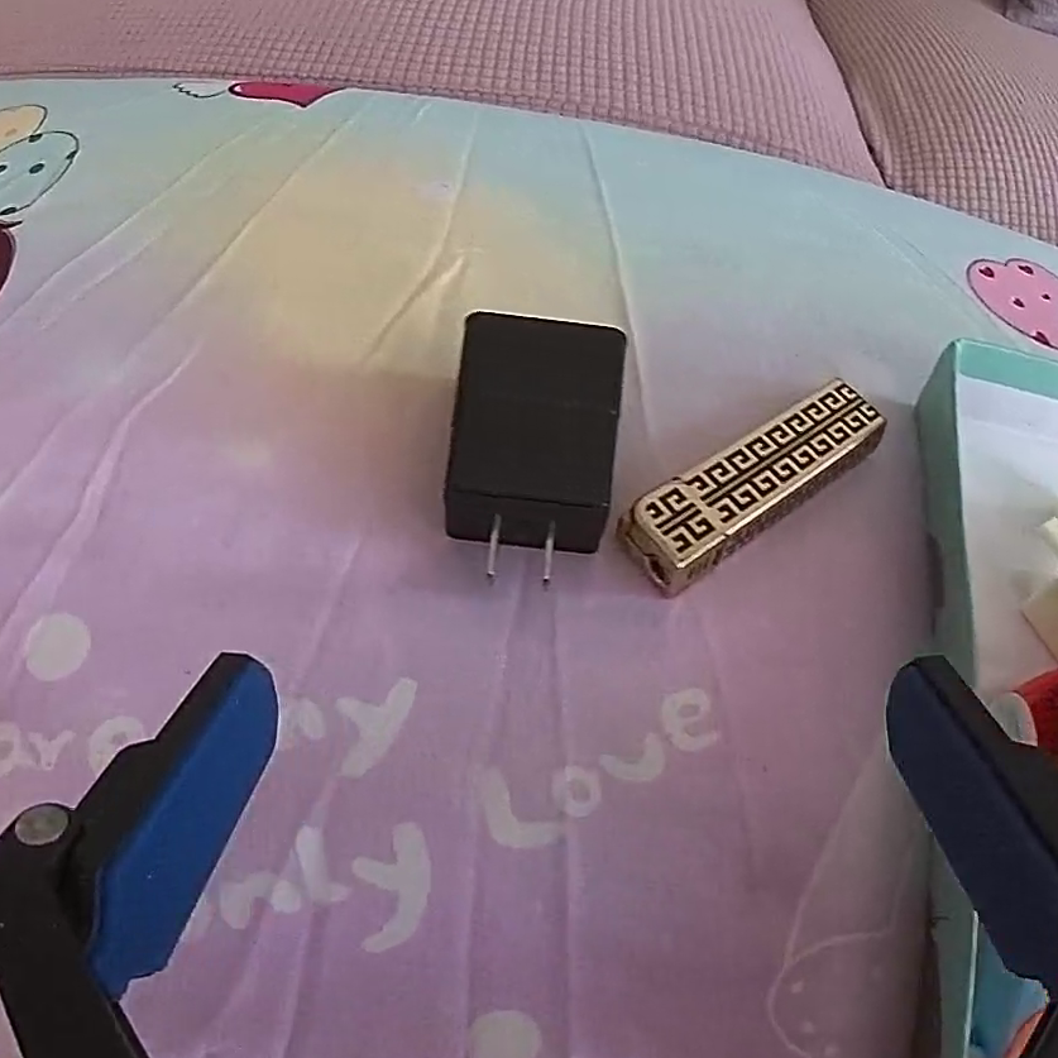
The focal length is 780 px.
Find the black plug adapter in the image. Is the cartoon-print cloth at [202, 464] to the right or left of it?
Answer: left
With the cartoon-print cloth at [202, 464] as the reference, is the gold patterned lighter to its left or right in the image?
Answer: right
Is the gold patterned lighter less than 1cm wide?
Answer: No.
